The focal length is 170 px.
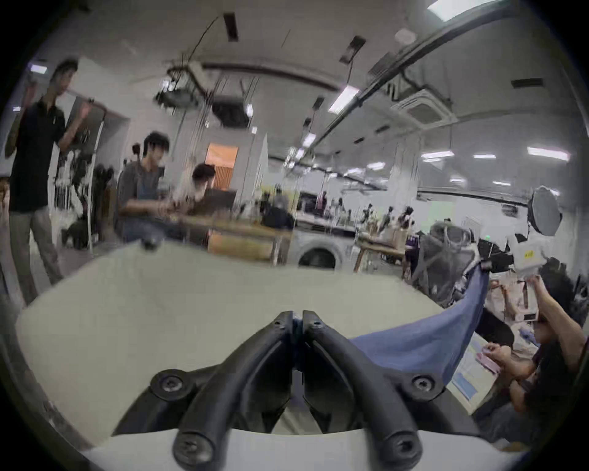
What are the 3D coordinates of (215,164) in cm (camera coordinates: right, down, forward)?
(-277.2, -253.4, 542.1)

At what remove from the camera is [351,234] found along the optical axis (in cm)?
153.1

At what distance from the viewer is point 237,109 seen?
4060 millimetres

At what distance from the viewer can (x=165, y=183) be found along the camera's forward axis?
4437 millimetres

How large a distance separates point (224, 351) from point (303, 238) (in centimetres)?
114.3

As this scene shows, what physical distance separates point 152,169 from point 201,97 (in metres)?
5.16

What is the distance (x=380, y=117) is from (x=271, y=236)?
733.6 centimetres

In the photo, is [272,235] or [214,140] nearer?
[272,235]

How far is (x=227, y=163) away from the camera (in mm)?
5513

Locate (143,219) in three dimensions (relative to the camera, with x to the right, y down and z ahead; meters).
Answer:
(-1.192, -0.132, 1.037)

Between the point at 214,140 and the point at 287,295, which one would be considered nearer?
the point at 287,295

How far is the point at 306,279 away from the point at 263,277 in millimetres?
254

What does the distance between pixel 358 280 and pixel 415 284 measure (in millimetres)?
575

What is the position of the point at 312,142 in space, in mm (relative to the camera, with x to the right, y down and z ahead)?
(723, -3895, 6573)

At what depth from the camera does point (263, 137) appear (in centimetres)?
561.7

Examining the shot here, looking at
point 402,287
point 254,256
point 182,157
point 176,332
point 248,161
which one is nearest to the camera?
point 176,332

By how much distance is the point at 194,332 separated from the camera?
40.7cm

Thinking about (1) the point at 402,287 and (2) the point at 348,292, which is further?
(1) the point at 402,287

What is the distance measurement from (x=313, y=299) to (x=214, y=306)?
17.37 inches

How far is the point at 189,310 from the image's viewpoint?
487 millimetres

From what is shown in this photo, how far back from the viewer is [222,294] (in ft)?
2.12

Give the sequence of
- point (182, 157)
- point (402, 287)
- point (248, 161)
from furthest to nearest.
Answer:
1. point (248, 161)
2. point (182, 157)
3. point (402, 287)

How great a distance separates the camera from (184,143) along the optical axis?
14.650 ft
